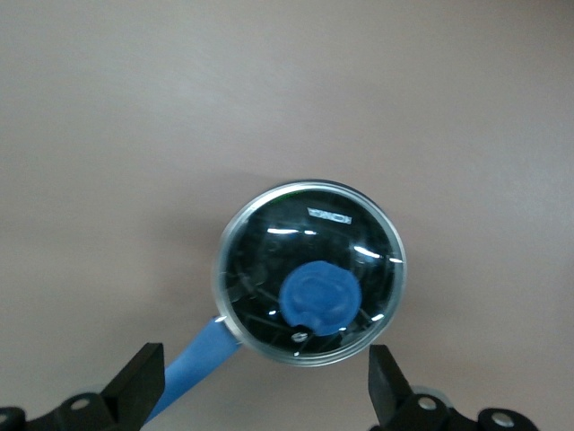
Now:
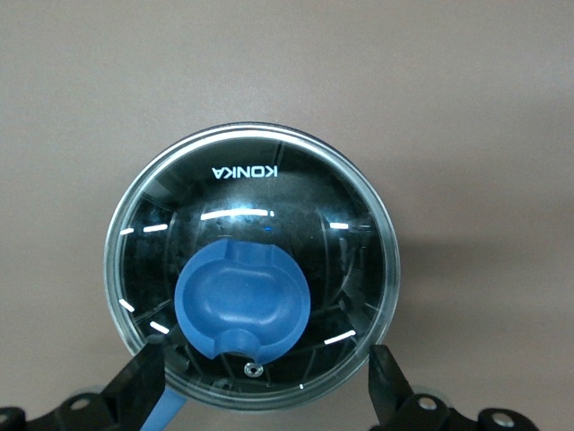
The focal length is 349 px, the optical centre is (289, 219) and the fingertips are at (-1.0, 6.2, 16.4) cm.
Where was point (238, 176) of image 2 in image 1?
[324, 217]
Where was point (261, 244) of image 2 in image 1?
[341, 268]
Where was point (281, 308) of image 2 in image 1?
[339, 306]
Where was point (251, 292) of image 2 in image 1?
[323, 293]
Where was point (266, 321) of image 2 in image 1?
[328, 311]
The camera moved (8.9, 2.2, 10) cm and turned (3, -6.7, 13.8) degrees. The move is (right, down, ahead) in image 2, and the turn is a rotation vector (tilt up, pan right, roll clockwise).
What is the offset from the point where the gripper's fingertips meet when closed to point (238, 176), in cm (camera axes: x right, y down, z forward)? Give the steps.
Match in image 1: (324, 217)
Lens distortion: small
With the camera's turn undone = (324, 217) rotated by (-3, 6.7, -13.8) degrees = (366, 222)
Shift in x = 366 - 238 = 128 px
Pixels from centre = 366 - 289 = 77 px
Depth = (focal length · move right - pixels from centre · move ahead) / shift = (349 · 8.9 - 77 · 10) / 128 = (3106.1 - 770) / 128 = 2336.1 / 128 = 18.3 cm
Right of the camera = (x - centre x) · depth / focal length = (238 - 289) · 18.3 / 349 = -2.7 cm
Down from the camera = (y - centre y) · depth / focal length = (176 - 219) · 18.3 / 349 = -2.3 cm
Offset = (right, down, depth) - fingertips = (-2.7, -2.3, 18.3) - (-1.0, 6.2, 16.4) = (-1.7, -8.5, 1.9) cm
Between the fingers? no
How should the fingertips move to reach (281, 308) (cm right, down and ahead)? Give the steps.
Match in image 1: (339, 306)
Lens distortion: small
With the camera's turn undone = (339, 306) rotated by (-3, 6.7, -13.8) degrees = (405, 308)
Shift in x = 405 - 281 = 124 px
Pixels from centre = 405 - 289 = 116 px
Depth = (focal length · move right - pixels from centre · move ahead) / shift = (349 · 8.9 - 116 · 10) / 124 = (3106.1 - 1160) / 124 = 1946.1 / 124 = 15.7 cm
Right of the camera = (x - centre x) · depth / focal length = (281 - 289) · 15.7 / 349 = -0.4 cm
Down from the camera = (y - centre y) · depth / focal length = (308 - 219) · 15.7 / 349 = 4.0 cm
Offset = (right, down, depth) - fingertips = (-0.4, 4.0, 15.7) - (-1.0, 6.2, 16.4) = (0.6, -2.2, -0.7) cm
Between the fingers? no
